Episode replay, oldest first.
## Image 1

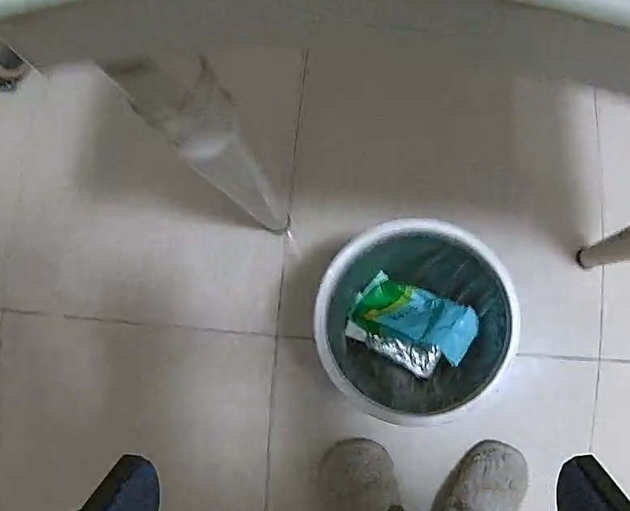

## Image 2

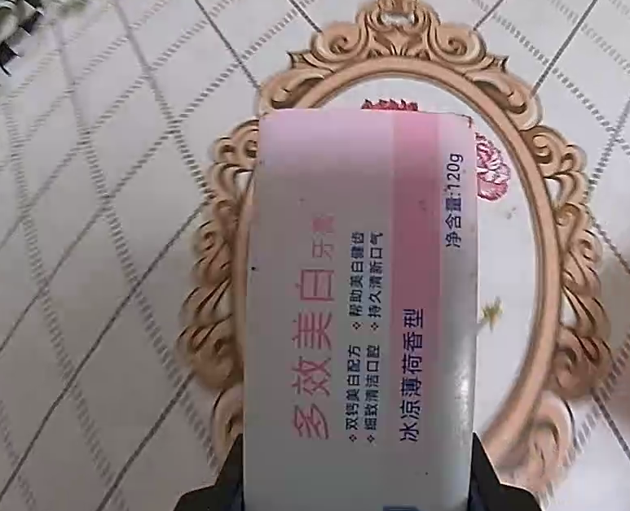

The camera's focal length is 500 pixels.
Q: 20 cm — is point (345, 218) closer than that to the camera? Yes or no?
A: yes
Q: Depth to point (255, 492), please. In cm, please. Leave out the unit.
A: 9.0
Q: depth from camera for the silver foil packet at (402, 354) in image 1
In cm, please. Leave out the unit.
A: 70.1
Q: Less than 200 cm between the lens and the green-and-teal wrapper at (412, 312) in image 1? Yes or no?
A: yes
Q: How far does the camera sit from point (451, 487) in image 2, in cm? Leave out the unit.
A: 8.6
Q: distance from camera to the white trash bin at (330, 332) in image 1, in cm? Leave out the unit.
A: 66.1
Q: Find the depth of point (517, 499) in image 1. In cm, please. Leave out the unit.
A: 76.1
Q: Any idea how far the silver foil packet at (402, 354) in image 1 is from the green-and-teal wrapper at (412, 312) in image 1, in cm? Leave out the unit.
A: 6.2
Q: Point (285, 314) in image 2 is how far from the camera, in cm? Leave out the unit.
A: 9.4
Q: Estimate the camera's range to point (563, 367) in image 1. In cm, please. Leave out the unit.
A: 83.6
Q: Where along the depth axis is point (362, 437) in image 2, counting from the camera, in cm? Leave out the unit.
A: 8.9
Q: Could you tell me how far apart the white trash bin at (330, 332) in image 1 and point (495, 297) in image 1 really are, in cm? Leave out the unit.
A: 22.6
